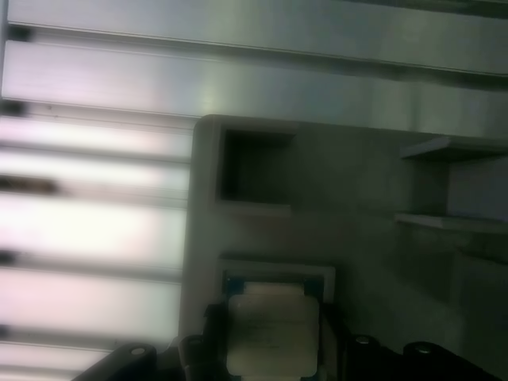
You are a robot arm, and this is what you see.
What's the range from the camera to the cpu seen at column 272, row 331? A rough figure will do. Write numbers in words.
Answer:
fourteen centimetres
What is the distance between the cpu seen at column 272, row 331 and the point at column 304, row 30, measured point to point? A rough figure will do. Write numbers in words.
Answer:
fifteen centimetres
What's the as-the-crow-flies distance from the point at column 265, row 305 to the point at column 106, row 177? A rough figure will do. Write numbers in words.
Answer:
eleven centimetres
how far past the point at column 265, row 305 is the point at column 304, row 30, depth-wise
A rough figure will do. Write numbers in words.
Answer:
two centimetres
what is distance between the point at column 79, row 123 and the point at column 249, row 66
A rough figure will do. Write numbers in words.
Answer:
ten centimetres
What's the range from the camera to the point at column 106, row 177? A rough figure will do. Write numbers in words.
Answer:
seventeen centimetres
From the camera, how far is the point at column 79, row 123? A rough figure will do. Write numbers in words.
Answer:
seventeen centimetres
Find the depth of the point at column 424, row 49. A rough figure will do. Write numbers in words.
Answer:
seventeen centimetres
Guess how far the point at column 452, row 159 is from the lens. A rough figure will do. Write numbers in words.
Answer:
fifteen centimetres
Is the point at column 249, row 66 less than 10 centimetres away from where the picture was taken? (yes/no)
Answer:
no
